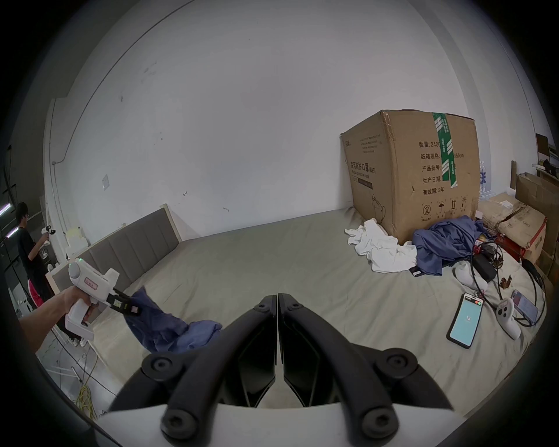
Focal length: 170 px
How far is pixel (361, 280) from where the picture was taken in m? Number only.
0.450
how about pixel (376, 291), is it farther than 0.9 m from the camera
No.
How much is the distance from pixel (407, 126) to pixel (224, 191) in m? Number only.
1.155
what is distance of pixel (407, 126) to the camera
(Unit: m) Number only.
0.361
